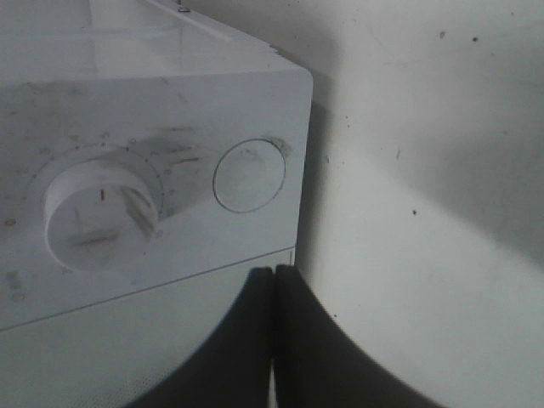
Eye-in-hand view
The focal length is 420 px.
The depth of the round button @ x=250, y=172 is 0.187 m.
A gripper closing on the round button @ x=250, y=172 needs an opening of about 0.035 m.
